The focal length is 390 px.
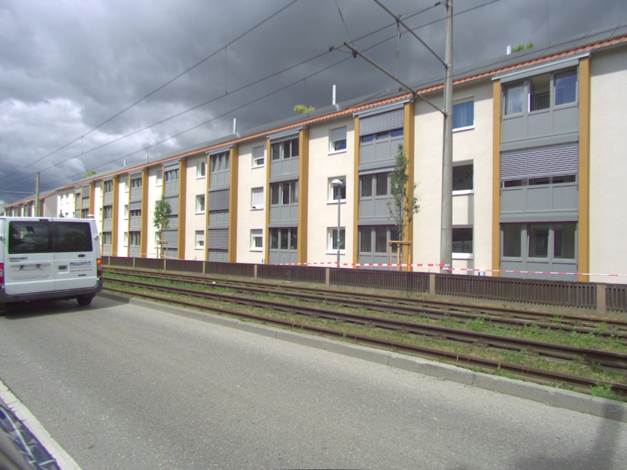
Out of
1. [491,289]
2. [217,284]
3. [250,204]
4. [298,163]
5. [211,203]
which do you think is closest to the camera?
[491,289]

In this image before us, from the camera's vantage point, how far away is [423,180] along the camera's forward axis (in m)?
17.3

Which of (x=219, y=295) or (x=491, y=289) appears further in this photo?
(x=219, y=295)

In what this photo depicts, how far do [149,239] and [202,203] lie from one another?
823 centimetres

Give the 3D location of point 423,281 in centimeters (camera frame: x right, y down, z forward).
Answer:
(321, 131, 1137)

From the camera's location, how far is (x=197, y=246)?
3058 centimetres

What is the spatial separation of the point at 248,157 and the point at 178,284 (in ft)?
42.1

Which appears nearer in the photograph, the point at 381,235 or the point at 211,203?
the point at 381,235

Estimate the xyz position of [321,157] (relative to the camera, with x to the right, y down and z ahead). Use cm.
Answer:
(44, -419, 2165)

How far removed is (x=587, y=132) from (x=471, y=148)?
4089 millimetres

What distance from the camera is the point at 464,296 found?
10.5 m

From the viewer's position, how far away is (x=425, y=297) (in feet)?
37.0

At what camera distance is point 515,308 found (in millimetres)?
9446

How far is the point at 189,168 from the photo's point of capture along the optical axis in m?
31.2

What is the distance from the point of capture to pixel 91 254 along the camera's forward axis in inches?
336

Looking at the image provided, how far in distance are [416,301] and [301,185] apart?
504 inches

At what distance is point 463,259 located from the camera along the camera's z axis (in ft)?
52.5

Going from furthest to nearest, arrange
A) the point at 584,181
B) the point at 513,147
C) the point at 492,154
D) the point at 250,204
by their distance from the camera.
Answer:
the point at 250,204 > the point at 492,154 > the point at 513,147 > the point at 584,181

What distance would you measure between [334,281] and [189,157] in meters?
20.8

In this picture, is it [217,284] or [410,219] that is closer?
[410,219]

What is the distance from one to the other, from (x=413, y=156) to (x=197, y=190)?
18506 millimetres

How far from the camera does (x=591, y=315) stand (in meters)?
8.57

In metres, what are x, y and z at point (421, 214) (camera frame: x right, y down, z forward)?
(4.83, -0.88, 17.40)
